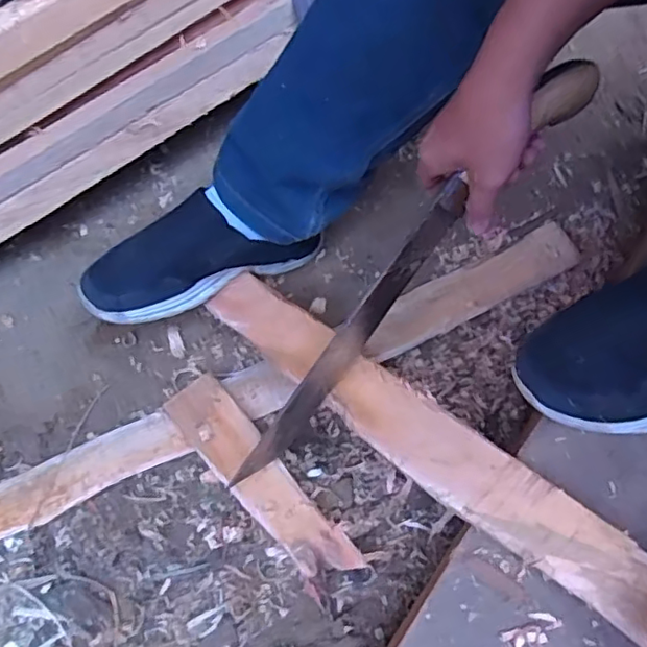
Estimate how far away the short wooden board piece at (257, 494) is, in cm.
64.3
